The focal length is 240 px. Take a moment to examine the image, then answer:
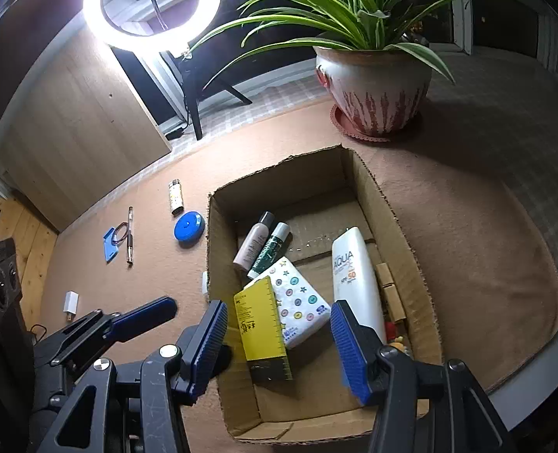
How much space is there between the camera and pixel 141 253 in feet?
1.160

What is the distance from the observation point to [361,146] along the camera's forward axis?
0.321 metres

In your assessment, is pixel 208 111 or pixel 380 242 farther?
pixel 208 111

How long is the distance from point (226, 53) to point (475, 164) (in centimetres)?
55.0

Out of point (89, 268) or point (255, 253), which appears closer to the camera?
point (255, 253)

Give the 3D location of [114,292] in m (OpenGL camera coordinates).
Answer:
(-0.286, -0.109, -0.333)

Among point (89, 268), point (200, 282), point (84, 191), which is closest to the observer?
point (200, 282)

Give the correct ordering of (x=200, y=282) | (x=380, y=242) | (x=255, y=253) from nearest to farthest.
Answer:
1. (x=380, y=242)
2. (x=255, y=253)
3. (x=200, y=282)

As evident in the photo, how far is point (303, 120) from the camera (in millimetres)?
394

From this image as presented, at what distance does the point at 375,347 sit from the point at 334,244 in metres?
0.162

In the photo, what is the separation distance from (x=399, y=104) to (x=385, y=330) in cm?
25.5

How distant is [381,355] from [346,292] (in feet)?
0.400

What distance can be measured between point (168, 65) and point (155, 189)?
1.013 ft

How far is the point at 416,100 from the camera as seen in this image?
0.241 metres

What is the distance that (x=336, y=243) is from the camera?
0.751 feet

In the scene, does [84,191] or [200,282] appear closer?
[200,282]

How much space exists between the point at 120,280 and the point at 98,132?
0.363 meters

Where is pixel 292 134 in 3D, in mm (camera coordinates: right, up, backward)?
(23, 154, -381)

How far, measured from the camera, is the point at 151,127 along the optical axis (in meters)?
0.450

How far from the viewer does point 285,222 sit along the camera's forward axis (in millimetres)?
284

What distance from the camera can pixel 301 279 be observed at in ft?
0.702

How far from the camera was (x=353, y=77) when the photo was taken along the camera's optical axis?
0.226m

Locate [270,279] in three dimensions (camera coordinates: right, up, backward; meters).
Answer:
(-0.008, -0.048, -0.215)
